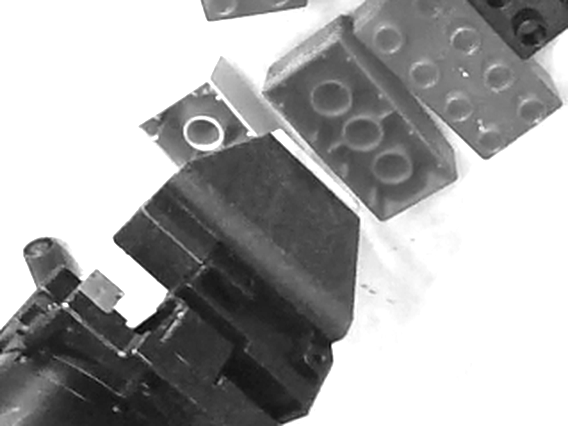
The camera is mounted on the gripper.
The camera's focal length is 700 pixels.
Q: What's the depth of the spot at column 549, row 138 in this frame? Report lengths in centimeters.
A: 24.0 cm
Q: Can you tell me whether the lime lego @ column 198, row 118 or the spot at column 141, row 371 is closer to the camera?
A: the spot at column 141, row 371
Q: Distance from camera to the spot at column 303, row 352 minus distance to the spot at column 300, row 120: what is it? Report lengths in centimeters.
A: -4.4 cm
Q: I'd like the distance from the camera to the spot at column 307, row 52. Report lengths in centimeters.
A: 21.3 cm
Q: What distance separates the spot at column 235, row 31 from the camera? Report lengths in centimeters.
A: 23.0 cm
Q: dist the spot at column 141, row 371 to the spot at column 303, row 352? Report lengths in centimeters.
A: 4.0 cm
